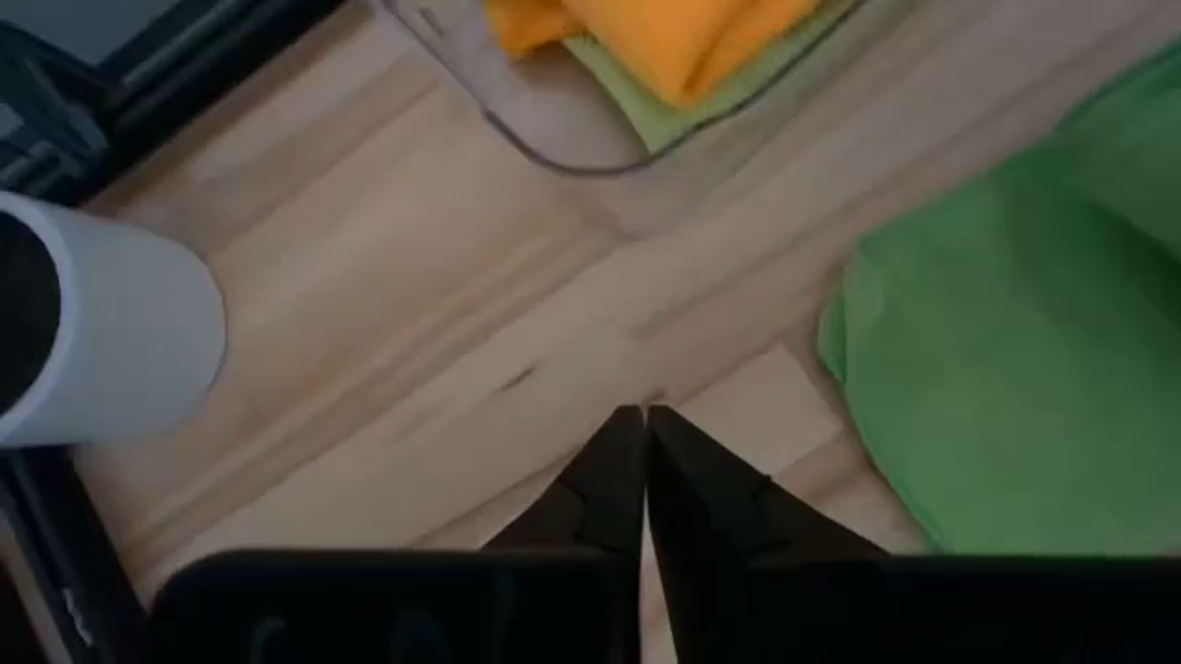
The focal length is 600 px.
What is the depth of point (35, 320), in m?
0.219
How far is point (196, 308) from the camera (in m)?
0.268
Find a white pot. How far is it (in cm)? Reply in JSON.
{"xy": [93, 323], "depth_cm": 22.0}
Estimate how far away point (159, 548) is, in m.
0.277
